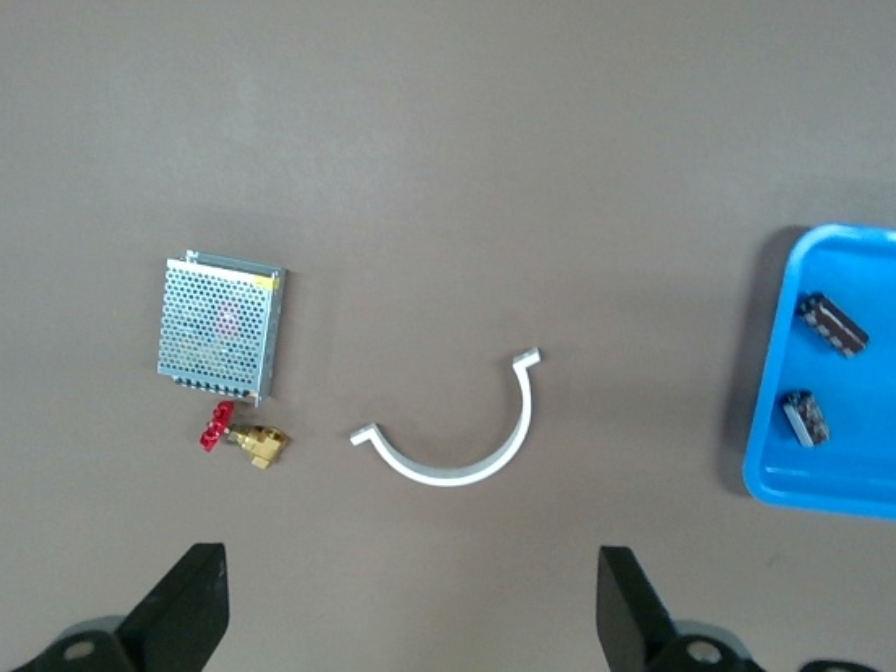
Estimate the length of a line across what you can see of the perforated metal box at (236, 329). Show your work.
Physical size: about 10.4 cm
Opposite edges: (163, 319), (277, 335)
Size in pixels = sqrt((277 - 163)^2 + (335 - 319)^2) = 115 px
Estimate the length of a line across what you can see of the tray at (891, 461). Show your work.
Physical size: about 26.3 cm
Opposite edges: (852, 514), (885, 230)
Size in pixels = sqrt((885 - 852)^2 + (514 - 230)^2) = 286 px
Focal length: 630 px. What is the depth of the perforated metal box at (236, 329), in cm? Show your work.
Depth = focal length * physical size / size in pixels = 630 * 10.4 / 115 = 57.0 cm
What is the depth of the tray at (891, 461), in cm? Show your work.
Depth = focal length * physical size / size in pixels = 630 * 26.3 / 286 = 57.9 cm
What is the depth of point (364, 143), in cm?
57.6
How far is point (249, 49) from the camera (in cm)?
56.5
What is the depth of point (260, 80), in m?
0.570
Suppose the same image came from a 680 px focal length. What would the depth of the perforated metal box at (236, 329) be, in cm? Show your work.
Depth = focal length * physical size / size in pixels = 680 * 10.4 / 115 = 61.5 cm
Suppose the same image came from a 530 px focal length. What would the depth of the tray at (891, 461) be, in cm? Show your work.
Depth = focal length * physical size / size in pixels = 530 * 26.3 / 286 = 48.7 cm
